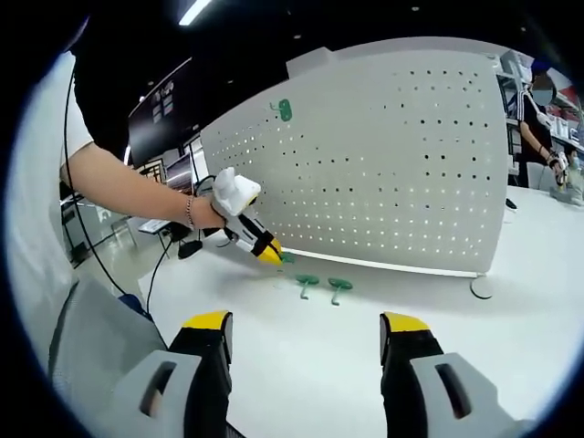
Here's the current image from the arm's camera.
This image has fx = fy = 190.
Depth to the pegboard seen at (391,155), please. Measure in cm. Looks like 25.6 centimeters.
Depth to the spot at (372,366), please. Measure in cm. Looks like 17.2 centimeters.
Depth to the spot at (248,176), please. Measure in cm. Looks like 44.7 centimeters.
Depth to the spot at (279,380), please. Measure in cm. Looks like 17.7 centimeters.
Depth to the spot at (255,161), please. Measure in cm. Looks like 41.3 centimeters.
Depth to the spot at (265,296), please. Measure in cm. Looks like 33.6 centimeters.
